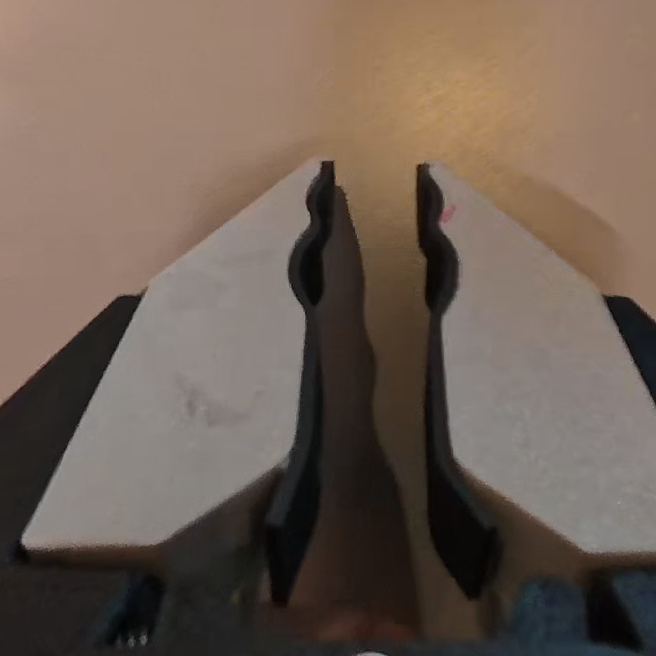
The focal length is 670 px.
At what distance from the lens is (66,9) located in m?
0.178

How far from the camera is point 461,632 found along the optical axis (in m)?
0.141

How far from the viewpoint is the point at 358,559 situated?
0.147 m

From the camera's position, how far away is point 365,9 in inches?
6.23

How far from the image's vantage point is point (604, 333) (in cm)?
8.7
